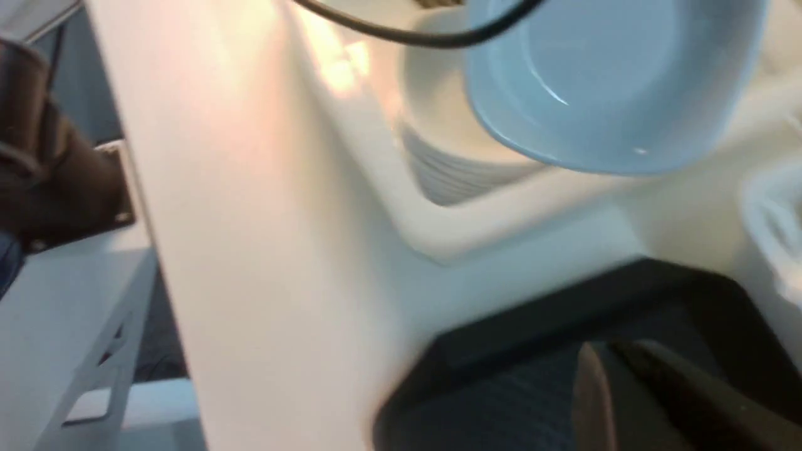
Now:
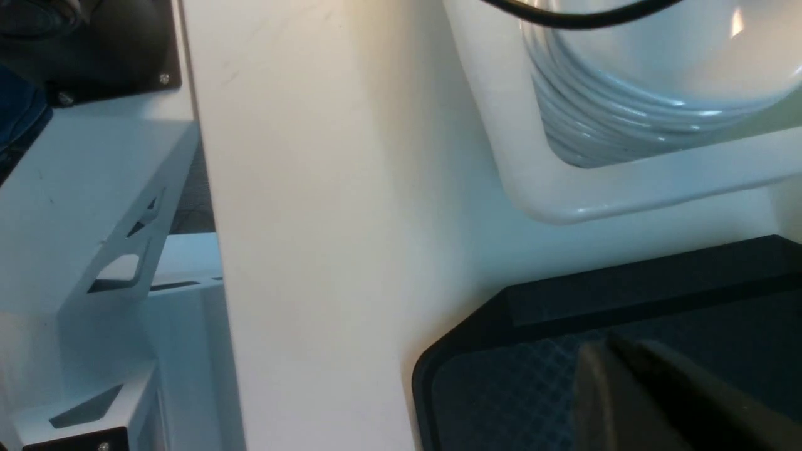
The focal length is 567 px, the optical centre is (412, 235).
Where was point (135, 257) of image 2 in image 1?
[106, 390]
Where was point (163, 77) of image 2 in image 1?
[121, 216]
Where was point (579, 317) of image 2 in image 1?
[504, 351]
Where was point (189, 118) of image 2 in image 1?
[146, 245]
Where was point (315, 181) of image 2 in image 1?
[263, 278]
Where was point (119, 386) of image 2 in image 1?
out of view
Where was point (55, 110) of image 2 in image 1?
[29, 257]
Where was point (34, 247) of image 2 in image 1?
[11, 386]
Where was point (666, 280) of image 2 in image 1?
[568, 306]
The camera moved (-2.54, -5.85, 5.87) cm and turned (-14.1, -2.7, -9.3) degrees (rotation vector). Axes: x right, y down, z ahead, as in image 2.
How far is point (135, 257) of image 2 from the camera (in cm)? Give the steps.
Same point in image 1: (106, 390)
Lens distortion: small
Corrected for the turn = (106, 390) rotated by (14.1, 2.7, 9.3) degrees = (138, 199)
Shift in y = 199 − 257 = -58 px
Pixels from centre = 199 − 235 = -36 px
Depth = (focal length × move down − pixels from centre × move ahead) ÷ shift = (567 × (-5.85) − (-36) × 5.87) ÷ (-58) = (-3316.95 − (-211.32)) ÷ (-58) = -3105.63 ÷ (-58) = 53.5 cm
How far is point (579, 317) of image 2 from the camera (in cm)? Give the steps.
Same point in image 1: (504, 351)
Lens distortion: small
Corrected for the turn = (504, 351) rotated by (14.1, 2.7, 9.3) degrees = (521, 226)
Shift in y = 226 − 317 = -91 px
Pixels from centre = 226 − 235 = -9 px
Depth = (focal length × move down − pixels from centre × move ahead) ÷ shift = (567 × (-5.85) − (-9) × 5.87) ÷ (-91) = (-3316.95 − (-52.83)) ÷ (-91) = -3264.12 ÷ (-91) = 35.9 cm
